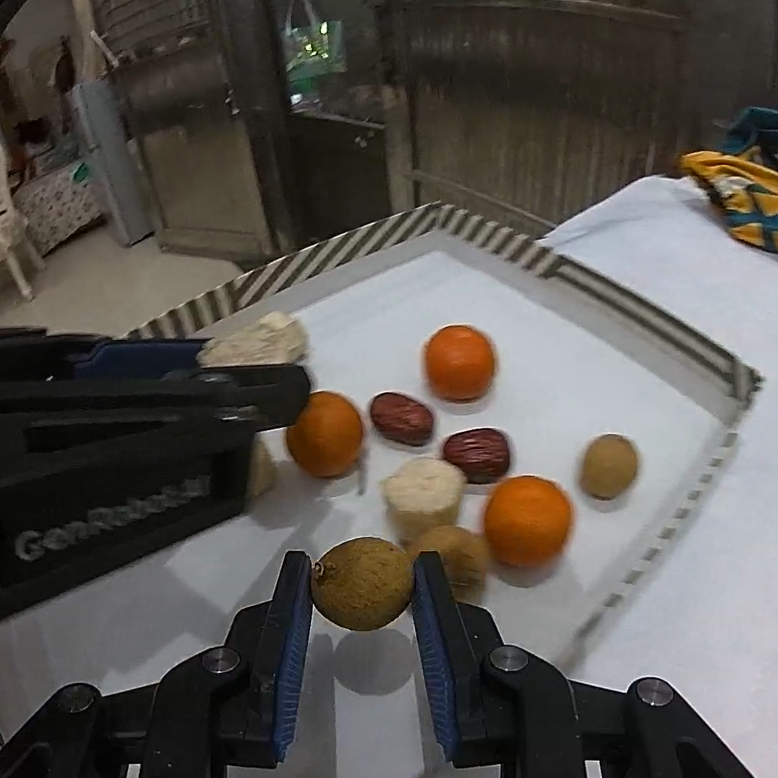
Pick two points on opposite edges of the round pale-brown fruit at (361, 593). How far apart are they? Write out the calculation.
Real size: about 2.2 cm
Edges: (361, 538), (361, 630)
Size in pixels = 630 - 538 = 92 px
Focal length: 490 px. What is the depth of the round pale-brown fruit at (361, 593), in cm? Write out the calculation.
Depth = focal length * real size / size in pixels = 490 * 2.2 / 92 = 11.7 cm
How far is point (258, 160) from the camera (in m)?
1.58
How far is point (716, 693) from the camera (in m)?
0.12
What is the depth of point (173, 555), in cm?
17.8
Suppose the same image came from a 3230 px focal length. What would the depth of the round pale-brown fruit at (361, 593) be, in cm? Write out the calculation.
Depth = focal length * real size / size in pixels = 3230 * 2.2 / 92 = 77.2 cm
